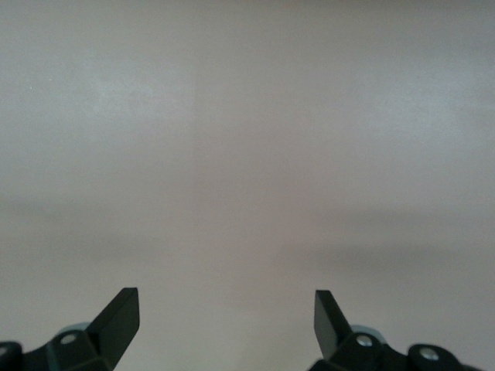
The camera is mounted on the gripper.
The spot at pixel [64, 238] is 0.0 cm above the table.
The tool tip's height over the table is 38.9 cm.
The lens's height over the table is 54.1 cm.
